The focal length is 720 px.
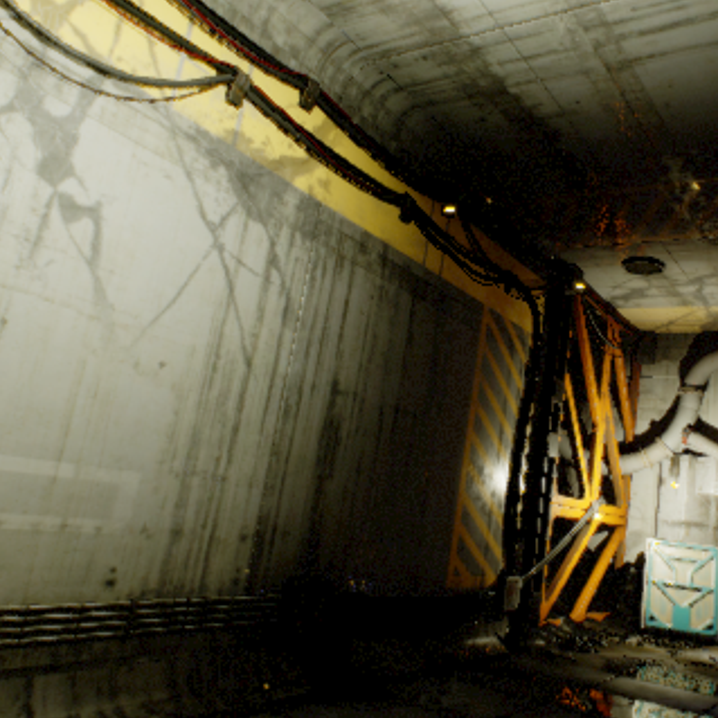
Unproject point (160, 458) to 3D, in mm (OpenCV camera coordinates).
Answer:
(-1739, 902, 7061)

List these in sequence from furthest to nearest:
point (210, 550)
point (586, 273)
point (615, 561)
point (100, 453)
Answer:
point (615, 561), point (586, 273), point (210, 550), point (100, 453)

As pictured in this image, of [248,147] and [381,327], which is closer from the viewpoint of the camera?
[248,147]

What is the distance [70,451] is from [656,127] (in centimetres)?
747

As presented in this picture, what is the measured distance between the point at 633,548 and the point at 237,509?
12.3 metres

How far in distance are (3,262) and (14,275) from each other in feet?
0.41

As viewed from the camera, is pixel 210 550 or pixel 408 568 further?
pixel 408 568

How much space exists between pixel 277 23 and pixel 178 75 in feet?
4.97

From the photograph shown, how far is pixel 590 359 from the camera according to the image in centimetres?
1503

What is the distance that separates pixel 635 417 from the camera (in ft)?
56.8

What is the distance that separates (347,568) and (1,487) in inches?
168

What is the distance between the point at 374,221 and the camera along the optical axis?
9.35m

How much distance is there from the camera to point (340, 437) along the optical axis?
8915 mm

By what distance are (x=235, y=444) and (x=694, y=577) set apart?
472 inches

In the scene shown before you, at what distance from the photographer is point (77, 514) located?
648cm

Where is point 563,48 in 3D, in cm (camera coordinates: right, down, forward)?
(228, -342, 758)

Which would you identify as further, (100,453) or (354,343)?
(354,343)

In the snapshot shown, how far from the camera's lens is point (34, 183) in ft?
20.3

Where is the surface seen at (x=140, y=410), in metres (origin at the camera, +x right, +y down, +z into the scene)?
(-1.87, 0.45, 6.90)

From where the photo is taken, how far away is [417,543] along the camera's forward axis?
1015 cm

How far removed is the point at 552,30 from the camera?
7.34m

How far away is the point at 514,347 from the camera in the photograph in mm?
12281

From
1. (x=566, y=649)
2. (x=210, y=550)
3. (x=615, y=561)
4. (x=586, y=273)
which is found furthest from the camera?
(x=615, y=561)
